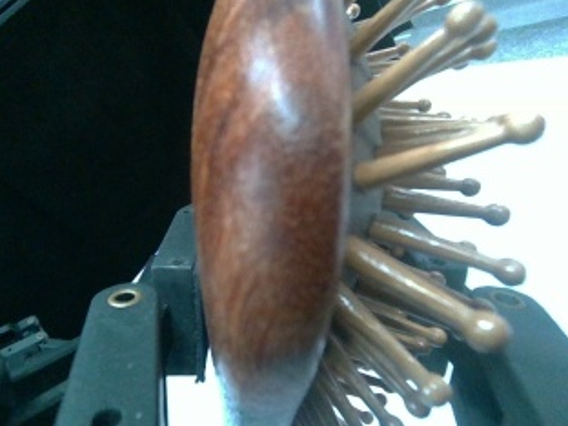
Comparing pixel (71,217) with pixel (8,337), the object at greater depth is pixel (71,217).
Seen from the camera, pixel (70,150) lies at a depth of 107.2 centimeters.
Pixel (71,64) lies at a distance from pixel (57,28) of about 9.3 centimeters.
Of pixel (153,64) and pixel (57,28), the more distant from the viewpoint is pixel (153,64).
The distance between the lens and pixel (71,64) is 102.5 centimeters.
